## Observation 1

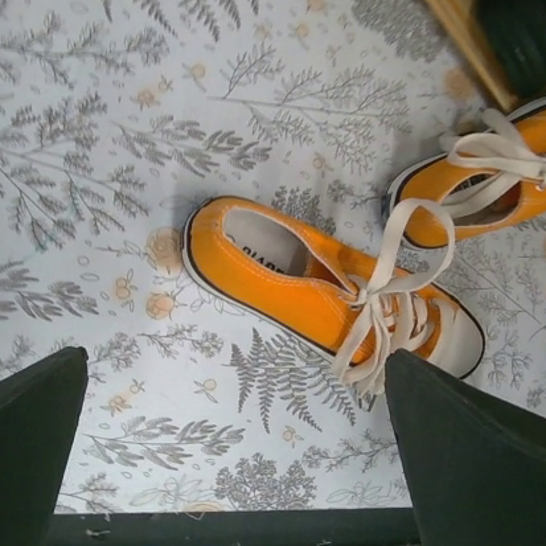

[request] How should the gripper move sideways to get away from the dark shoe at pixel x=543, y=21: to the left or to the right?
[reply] Left.
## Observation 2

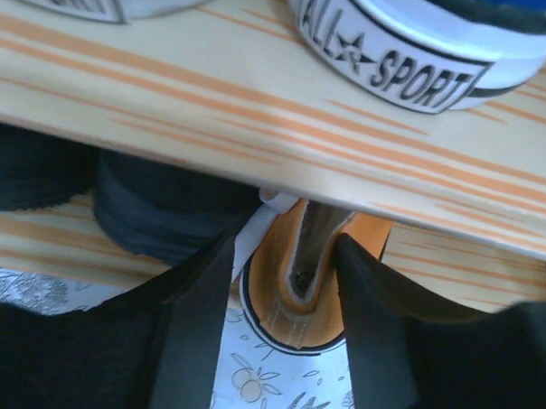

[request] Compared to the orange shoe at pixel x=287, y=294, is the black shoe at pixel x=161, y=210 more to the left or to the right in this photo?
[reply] Left.
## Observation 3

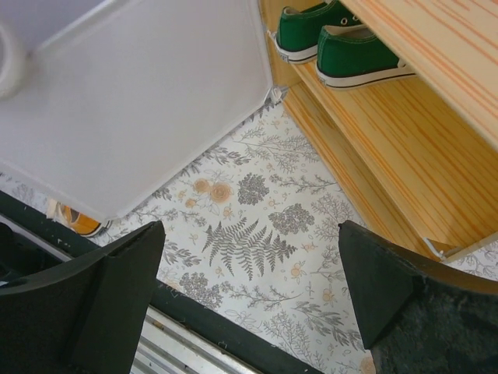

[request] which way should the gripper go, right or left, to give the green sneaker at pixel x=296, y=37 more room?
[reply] Left.
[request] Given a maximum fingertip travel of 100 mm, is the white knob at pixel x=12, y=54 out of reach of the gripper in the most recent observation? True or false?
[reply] True.
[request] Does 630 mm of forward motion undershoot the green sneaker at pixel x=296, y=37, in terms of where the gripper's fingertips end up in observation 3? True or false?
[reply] False.
